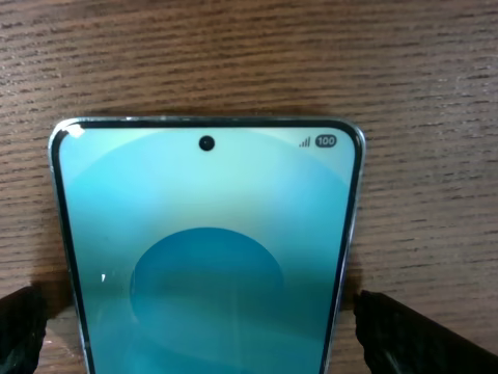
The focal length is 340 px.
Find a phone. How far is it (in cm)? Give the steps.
Position in the image: (205, 202)
Edge pixels: (64, 245), (348, 245)
Apparent size = 348 - 64 = 284 px
Physical size ≈ 7.5 cm
Depth = focal length × physical size / apparent size = 340 × 7.5 / 284 = 9.0 cm
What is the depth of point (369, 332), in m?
0.09
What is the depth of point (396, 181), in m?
0.09
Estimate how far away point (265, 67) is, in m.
0.08
